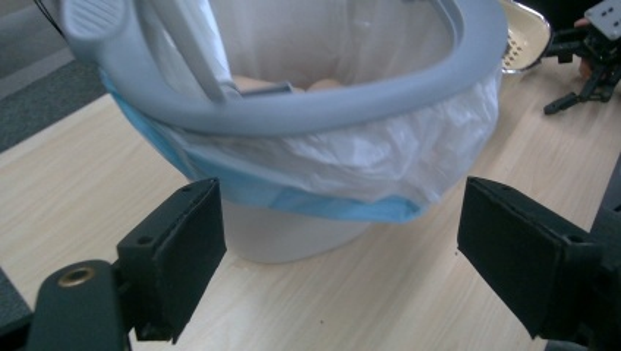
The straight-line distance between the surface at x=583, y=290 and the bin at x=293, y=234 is 24.8cm.
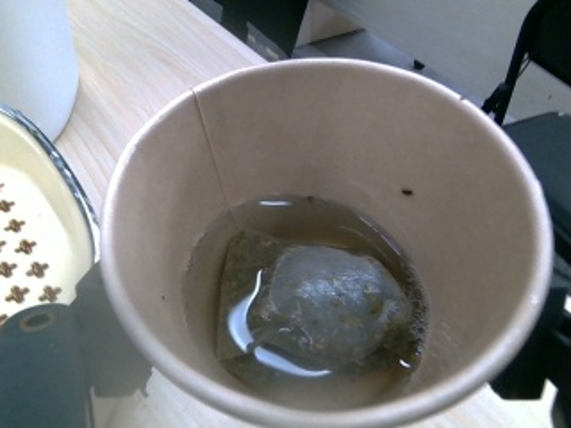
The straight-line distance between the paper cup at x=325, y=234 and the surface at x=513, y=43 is 143.0cm.
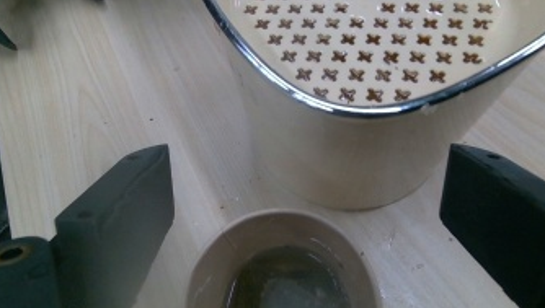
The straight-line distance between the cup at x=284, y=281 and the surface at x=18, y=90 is 28.5cm.
